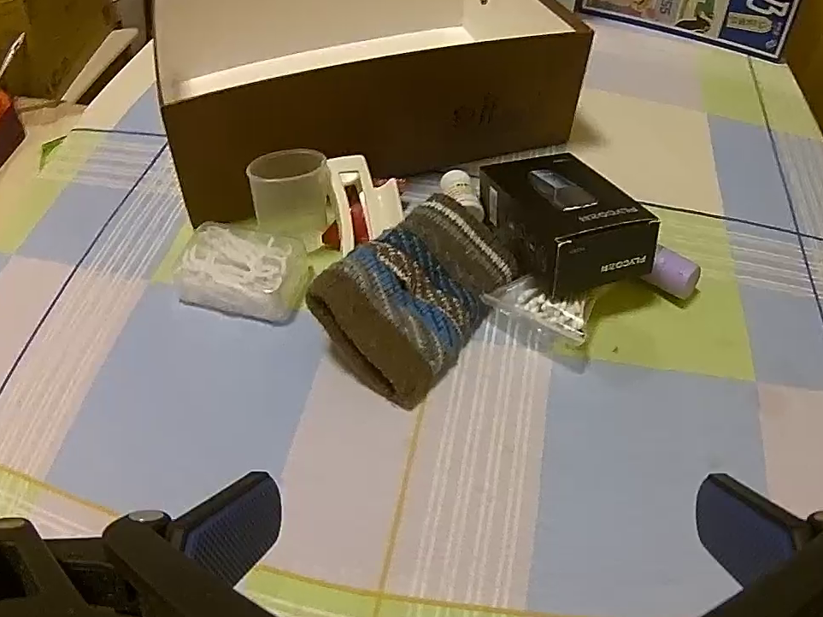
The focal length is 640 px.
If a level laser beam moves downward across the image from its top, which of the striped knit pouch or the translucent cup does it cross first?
the translucent cup
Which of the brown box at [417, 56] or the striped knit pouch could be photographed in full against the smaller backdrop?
the striped knit pouch
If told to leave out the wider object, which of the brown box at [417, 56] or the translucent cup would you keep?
the translucent cup
